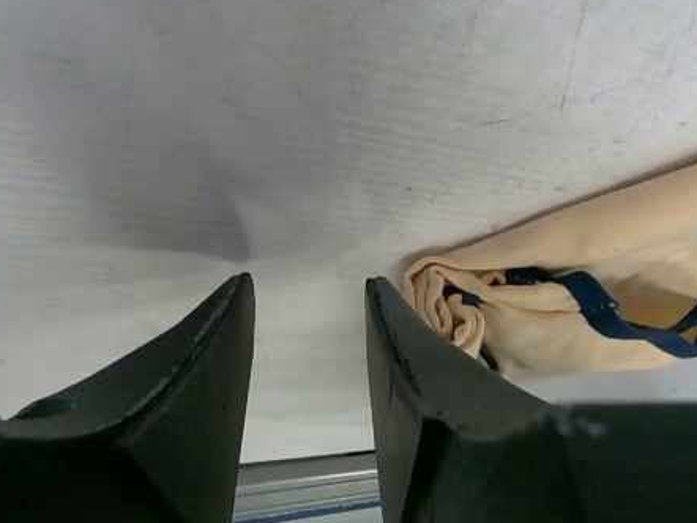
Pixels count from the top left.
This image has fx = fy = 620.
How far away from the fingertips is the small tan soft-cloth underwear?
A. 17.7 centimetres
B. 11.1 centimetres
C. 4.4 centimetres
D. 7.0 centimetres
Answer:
B.
